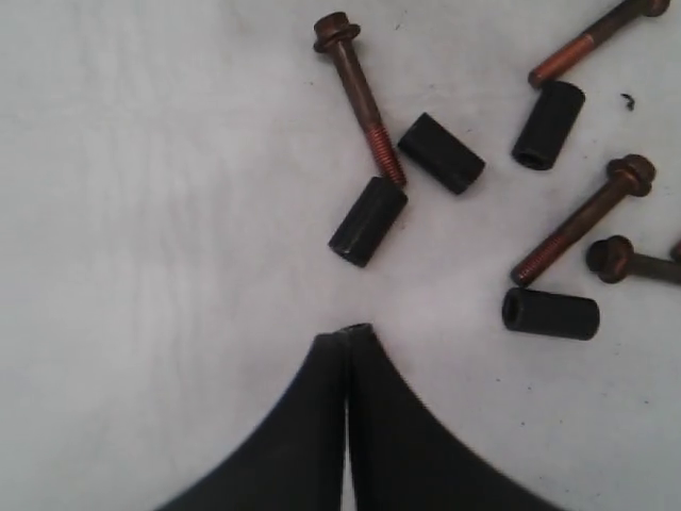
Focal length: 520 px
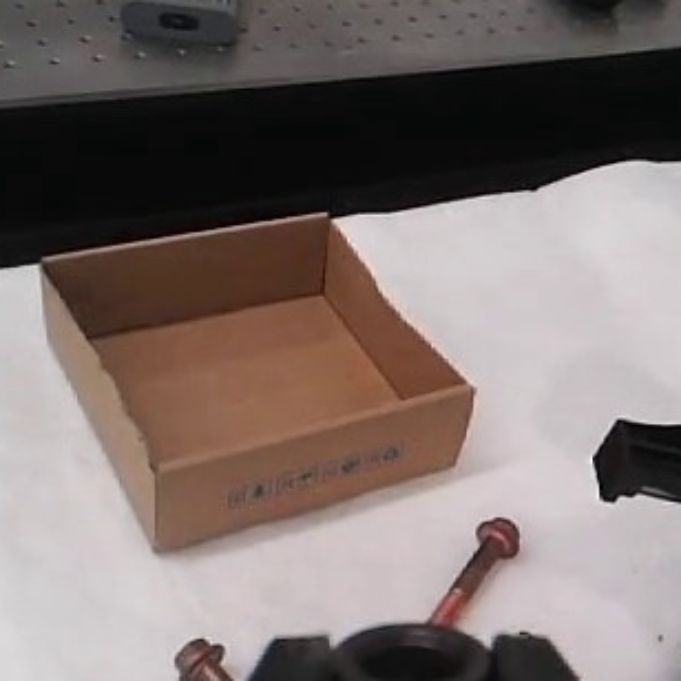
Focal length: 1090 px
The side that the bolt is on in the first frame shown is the right.
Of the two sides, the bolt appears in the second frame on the left.
